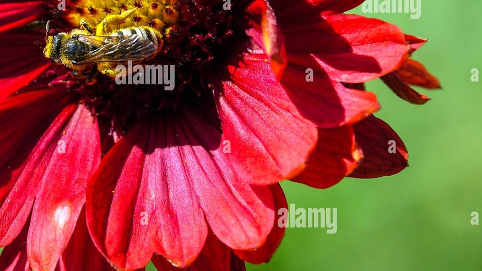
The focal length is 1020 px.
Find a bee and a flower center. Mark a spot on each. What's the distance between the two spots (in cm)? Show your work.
Bee: at (102, 48), depth ~ 9.1 cm
Flower center: at (144, 5), depth ~ 9.4 cm
Gap across the image ~ 0.6 cm
Depth gap = 9.4 - 9.1 = 0.3 cm
Distance = sqrt(gap across the image**2 + depth gap**2) = sqrt(0.6**2 + 0.3**2) = 0.7 cm
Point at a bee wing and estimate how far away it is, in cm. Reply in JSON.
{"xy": [116, 49], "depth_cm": 9.0}
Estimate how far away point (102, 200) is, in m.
0.09
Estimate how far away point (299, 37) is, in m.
0.08
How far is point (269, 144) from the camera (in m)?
0.08
